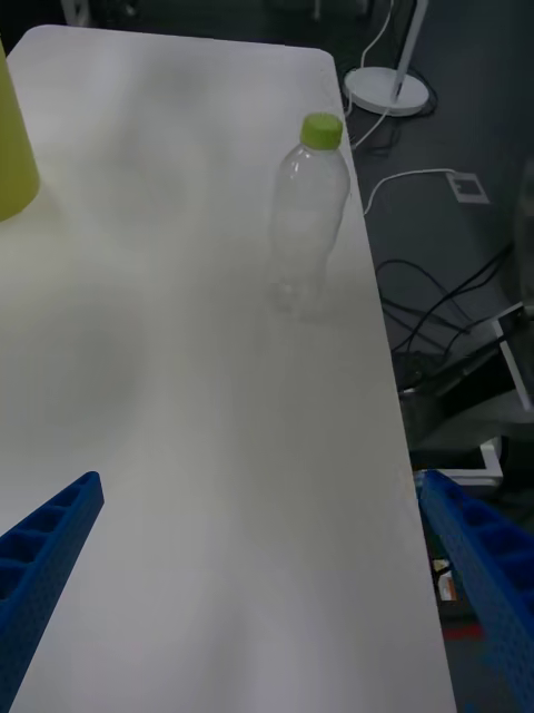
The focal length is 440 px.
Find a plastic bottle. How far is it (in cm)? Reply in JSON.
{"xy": [312, 189], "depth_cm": 35.6}
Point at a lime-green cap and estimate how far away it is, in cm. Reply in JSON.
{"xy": [323, 132], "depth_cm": 32.6}
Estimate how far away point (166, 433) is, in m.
0.397
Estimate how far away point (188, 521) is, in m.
0.355
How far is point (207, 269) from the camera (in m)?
0.518
